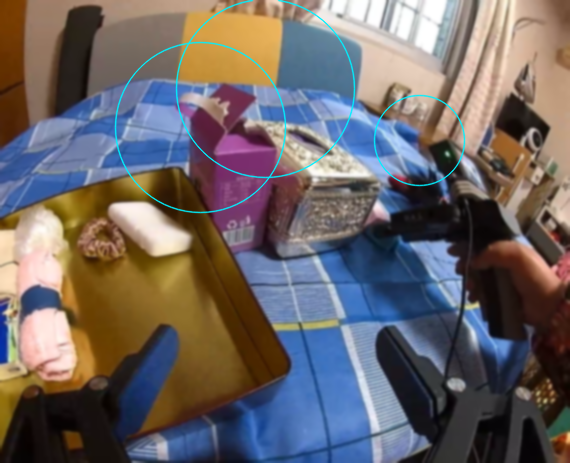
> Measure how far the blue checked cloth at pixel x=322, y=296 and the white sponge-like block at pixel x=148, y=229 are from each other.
7.3 inches
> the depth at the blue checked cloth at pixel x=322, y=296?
10.2 inches
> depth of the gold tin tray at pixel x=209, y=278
9.9 inches
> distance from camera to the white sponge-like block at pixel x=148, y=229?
9.4 inches
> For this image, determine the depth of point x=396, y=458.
6.0 inches
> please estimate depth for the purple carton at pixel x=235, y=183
9.0 inches
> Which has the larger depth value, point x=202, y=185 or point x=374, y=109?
point x=374, y=109
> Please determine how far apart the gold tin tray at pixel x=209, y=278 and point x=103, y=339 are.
4.7 inches
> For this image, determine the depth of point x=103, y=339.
6.9 inches
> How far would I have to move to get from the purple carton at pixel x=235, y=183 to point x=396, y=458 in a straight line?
11.2 inches
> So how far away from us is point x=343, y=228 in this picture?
11.7 inches
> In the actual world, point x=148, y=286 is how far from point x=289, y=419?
6.9 inches
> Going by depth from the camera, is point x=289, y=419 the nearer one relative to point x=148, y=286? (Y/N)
Y
